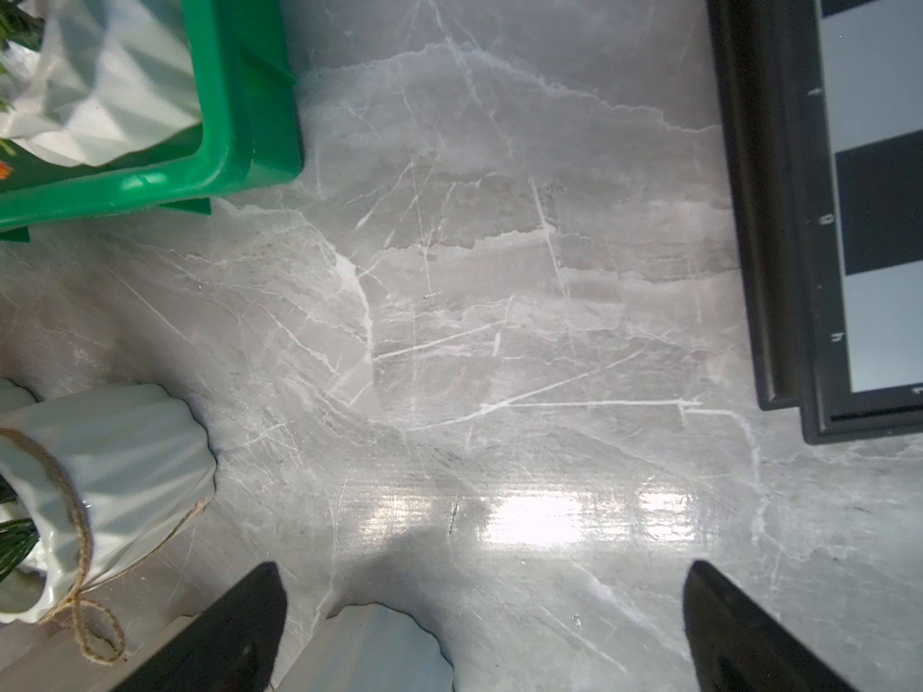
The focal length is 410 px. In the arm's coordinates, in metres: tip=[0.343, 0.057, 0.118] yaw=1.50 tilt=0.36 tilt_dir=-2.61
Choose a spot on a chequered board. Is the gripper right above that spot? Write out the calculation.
Chequered board: at (918, 187)
Where the gripper would land: (532, 427)
Error right in the picture ≈ 0.117 m
Error up in the picture ≈ 0.091 m
Picture right, in the arm's axes = (cos(yaw), sin(yaw)) = (cos(1.50), sin(1.50)) = (0.071, 0.997)
Picture up, in the arm's axes = (-sin(yaw), cos(yaw)) = (-0.997, 0.071)
Move = error right × picture right + error up × picture up = 0.117 × (0.071, 0.997) + 0.091 × (-0.997, 0.071) = (-0.082, 0.123) m
New position = tip + move = (0.343, 0.057) + (-0.082, 0.123) = (0.261, 0.180) m
Length of the move = √((-0.082)² + 0.123²) = 0.148 m
Lined up (within 0.02 m)? 0.148 ≥ 0.02, so no
